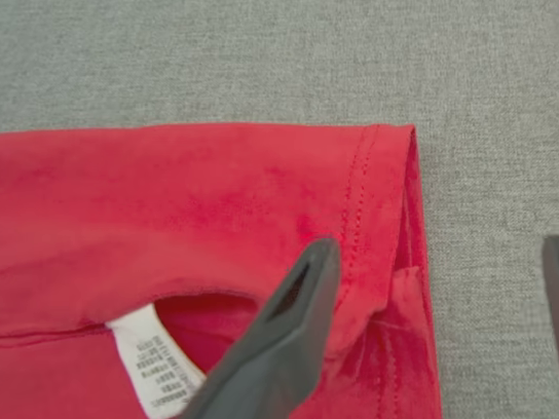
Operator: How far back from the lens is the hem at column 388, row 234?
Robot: It's about 148 mm away.
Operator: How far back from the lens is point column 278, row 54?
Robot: It's about 224 mm away.
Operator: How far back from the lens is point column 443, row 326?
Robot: It's about 149 mm away.
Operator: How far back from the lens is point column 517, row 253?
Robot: It's about 154 mm away.
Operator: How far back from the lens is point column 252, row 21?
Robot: It's about 241 mm away.
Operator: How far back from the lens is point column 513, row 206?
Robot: It's about 162 mm away.
